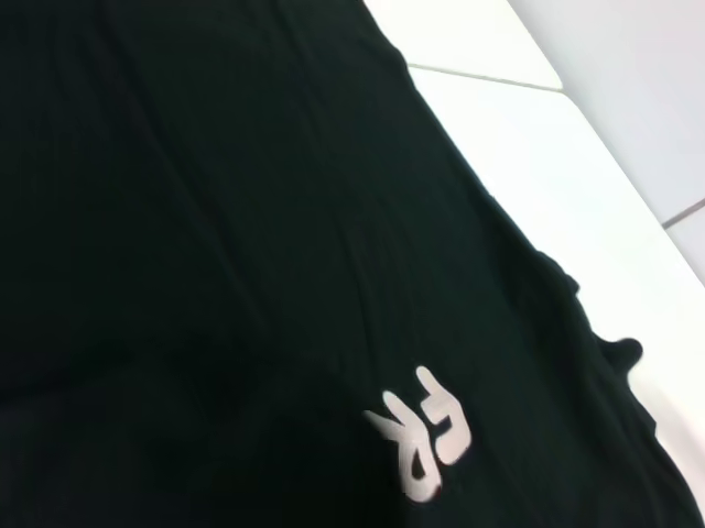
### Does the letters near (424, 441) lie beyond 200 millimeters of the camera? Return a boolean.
True

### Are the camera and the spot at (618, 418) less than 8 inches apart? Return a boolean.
False

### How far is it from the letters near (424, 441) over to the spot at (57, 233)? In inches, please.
That's roughly 7.5 inches.

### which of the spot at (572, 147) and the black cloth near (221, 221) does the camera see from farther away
The spot at (572, 147) is further away.

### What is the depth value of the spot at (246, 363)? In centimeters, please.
Its depth is about 28.1 centimeters.

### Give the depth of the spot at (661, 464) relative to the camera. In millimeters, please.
The camera is 452 millimeters from the spot at (661, 464).

